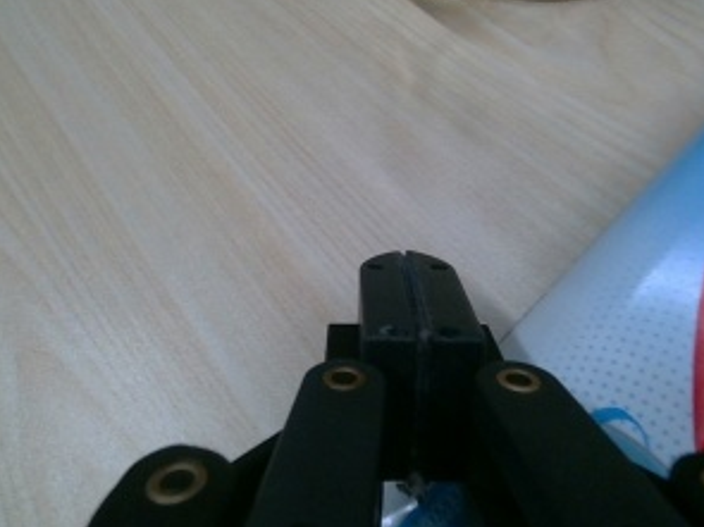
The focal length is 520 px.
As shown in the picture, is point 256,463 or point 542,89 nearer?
point 256,463

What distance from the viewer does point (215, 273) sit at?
0.133m

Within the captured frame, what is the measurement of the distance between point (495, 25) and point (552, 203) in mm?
65

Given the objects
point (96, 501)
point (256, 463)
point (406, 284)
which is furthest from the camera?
point (96, 501)

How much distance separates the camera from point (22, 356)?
13.0 centimetres

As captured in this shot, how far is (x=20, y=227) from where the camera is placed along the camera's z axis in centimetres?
14.7

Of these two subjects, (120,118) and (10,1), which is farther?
(10,1)

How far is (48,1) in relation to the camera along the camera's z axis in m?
0.191

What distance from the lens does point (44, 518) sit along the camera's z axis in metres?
0.113

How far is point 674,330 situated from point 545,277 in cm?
3.5

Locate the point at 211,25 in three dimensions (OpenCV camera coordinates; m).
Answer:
(-0.048, -0.081, 0.173)

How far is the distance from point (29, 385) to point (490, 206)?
0.122 metres

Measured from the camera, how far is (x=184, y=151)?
152 mm

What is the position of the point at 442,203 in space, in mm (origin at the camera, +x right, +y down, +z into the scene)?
(23, -15, 133)

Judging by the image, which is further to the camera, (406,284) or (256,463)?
(406,284)

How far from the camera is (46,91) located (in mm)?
170

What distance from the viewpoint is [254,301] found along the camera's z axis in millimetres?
128

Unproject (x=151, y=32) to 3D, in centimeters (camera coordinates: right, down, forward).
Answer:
(-6.9, -7.9, 17.6)

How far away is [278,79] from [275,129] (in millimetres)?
20

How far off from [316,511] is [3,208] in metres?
0.148

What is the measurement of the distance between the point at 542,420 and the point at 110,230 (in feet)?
0.407

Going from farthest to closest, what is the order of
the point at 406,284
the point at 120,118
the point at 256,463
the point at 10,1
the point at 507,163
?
the point at 10,1 → the point at 120,118 → the point at 507,163 → the point at 406,284 → the point at 256,463

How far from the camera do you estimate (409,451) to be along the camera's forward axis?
79mm
